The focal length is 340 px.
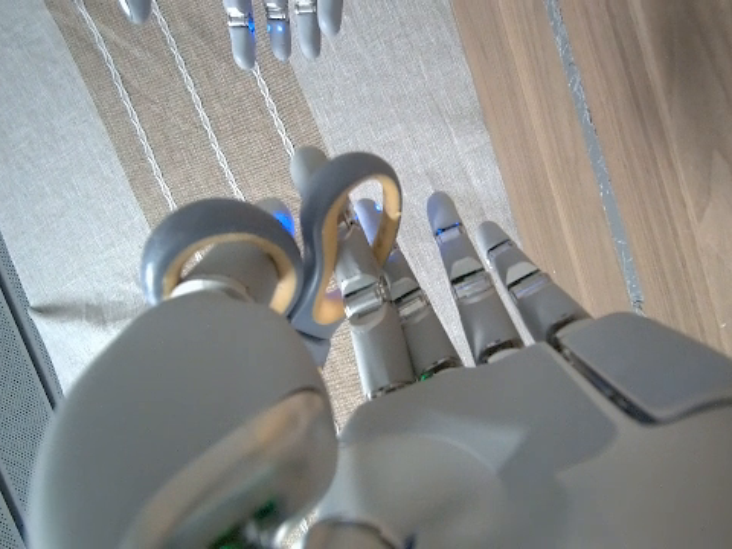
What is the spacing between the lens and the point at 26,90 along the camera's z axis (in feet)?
2.06

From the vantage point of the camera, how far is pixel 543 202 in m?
0.38

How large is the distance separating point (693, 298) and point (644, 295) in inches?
1.90

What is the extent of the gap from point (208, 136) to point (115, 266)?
25.9cm

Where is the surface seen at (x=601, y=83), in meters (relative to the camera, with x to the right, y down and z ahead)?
(0.161, -0.120, 0.220)

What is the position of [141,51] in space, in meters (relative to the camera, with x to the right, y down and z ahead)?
(-0.354, -0.326, 0.590)

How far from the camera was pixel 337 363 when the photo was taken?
1.849 feet

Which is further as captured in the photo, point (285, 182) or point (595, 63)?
point (285, 182)

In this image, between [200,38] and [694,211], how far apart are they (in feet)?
2.19

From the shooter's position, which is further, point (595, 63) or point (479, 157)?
point (479, 157)

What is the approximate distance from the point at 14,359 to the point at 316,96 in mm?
1303

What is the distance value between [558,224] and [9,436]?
1551mm

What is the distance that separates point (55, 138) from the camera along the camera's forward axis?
624 millimetres

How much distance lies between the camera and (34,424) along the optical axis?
1.16 meters

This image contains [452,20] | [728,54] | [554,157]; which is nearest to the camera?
[728,54]

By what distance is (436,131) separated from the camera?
522 millimetres

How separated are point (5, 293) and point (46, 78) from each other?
0.95 meters

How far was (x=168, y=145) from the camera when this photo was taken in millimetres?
592

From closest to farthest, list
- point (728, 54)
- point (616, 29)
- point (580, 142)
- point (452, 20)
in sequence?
point (728, 54)
point (616, 29)
point (580, 142)
point (452, 20)

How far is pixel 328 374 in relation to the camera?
1.861ft

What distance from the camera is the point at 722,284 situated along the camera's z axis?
0.17 meters

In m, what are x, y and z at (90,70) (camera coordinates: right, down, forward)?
(-0.441, -0.302, 0.607)

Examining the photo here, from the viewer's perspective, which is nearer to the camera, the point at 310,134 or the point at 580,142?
the point at 580,142
